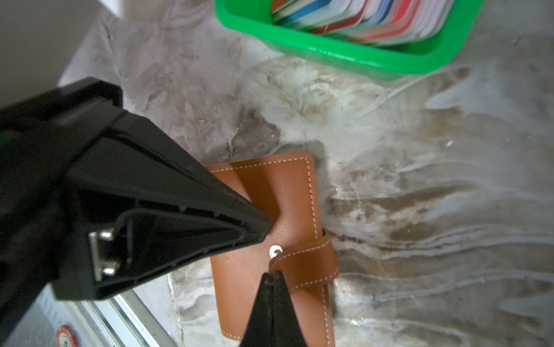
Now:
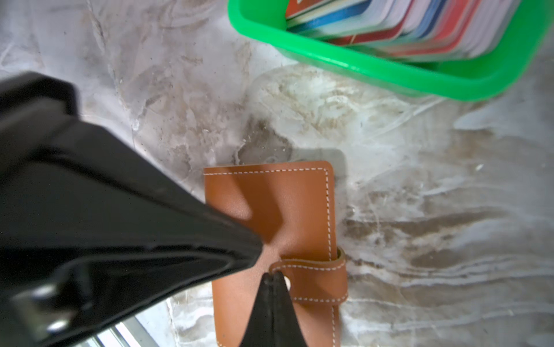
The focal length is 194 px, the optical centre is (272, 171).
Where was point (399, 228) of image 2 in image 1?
[378, 204]
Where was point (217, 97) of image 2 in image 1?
[212, 89]
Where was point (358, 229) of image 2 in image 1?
[341, 207]
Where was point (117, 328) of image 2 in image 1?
[124, 310]
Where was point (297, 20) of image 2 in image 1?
[280, 14]
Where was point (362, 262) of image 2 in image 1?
[345, 238]
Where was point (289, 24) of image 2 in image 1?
[274, 18]
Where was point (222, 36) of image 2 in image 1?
[215, 33]
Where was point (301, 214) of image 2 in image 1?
[287, 192]
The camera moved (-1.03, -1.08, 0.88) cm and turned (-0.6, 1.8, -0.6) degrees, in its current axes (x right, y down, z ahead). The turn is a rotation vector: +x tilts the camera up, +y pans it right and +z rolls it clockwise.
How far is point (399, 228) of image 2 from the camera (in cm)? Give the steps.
In image 1: (378, 204)
Lens distortion: small
Corrected for the turn = (378, 204) rotated by (0.6, -1.8, 0.6) degrees = (370, 202)
Shift in x = 370 - 399 = -29 px
Pixels from centre = 370 - 272 = 98 px
Depth = (focal length × move right - pixels from centre × move ahead) / shift = (194 × (-1.03) - 98 × 0.88) / (-29) = (-199.82 - 86.24) / (-29) = -286.06 / (-29) = 9.9 cm
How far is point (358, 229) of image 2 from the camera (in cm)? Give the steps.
In image 1: (341, 207)
Lens distortion: small
Corrected for the turn = (341, 207) rotated by (0.6, -1.8, 0.6) degrees = (334, 205)
Shift in x = 334 - 358 = -24 px
Pixels from centre = 334 - 272 = 62 px
Depth = (focal length × move right - pixels from centre × move ahead) / shift = (194 × (-1.03) - 62 × 0.88) / (-24) = (-199.82 - 54.56) / (-24) = -254.38 / (-24) = 10.6 cm
